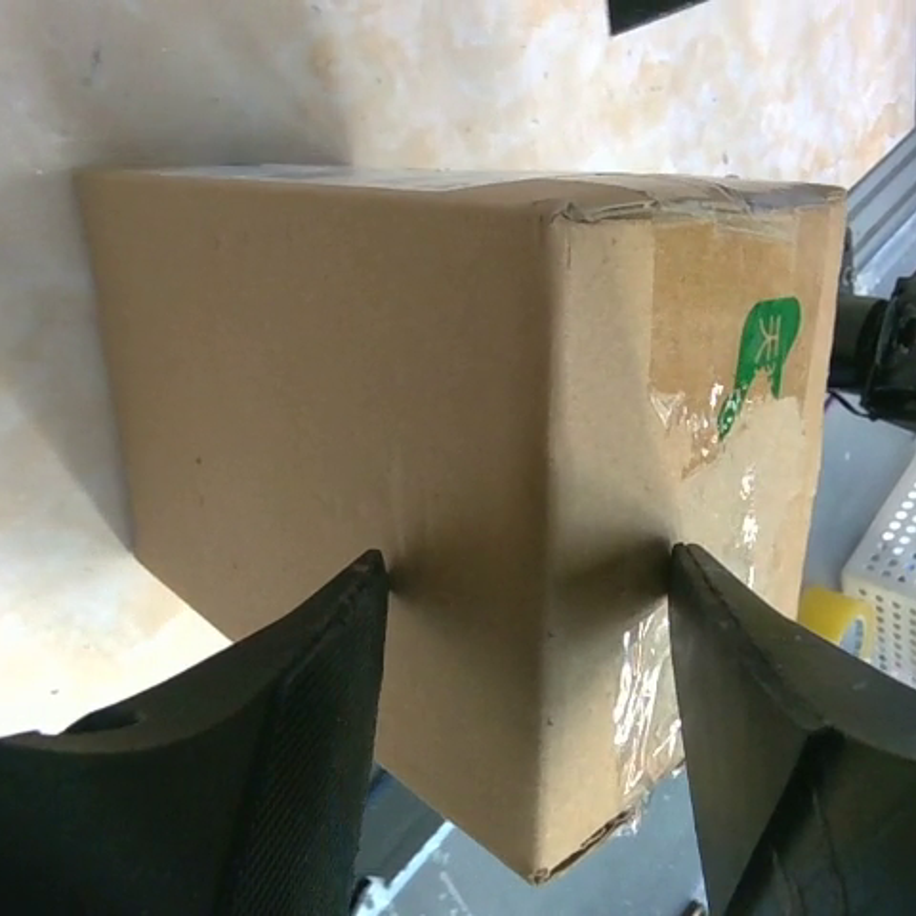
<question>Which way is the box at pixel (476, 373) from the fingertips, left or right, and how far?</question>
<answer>0.8 centimetres left</answer>
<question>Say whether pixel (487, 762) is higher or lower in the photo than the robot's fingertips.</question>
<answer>lower</answer>
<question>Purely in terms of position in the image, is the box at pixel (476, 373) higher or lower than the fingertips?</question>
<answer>higher</answer>
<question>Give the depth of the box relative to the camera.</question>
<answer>12.3 centimetres</answer>
